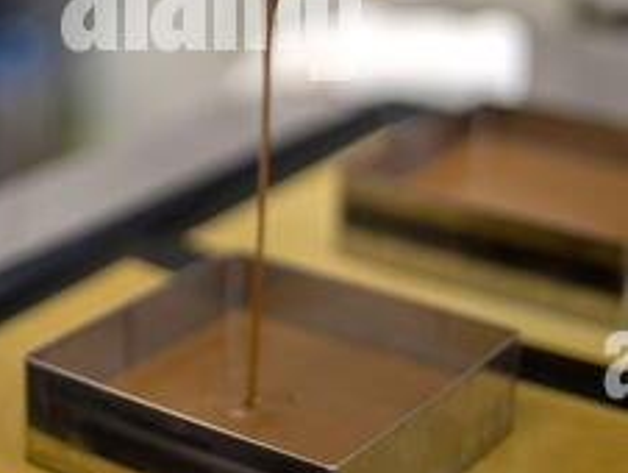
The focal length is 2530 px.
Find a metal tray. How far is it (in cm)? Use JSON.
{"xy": [307, 421], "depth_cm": 120.9}
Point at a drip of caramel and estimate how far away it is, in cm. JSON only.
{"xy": [265, 196], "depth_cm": 130.3}
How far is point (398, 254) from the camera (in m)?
1.438
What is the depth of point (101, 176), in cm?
160.1
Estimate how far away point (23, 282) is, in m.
1.385
